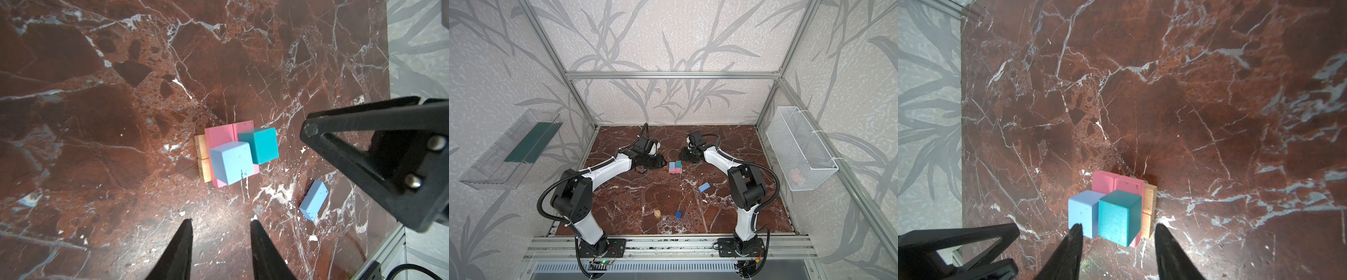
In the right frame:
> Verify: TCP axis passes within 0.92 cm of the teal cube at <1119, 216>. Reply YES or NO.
NO
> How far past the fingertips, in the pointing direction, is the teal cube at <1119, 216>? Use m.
0.026 m
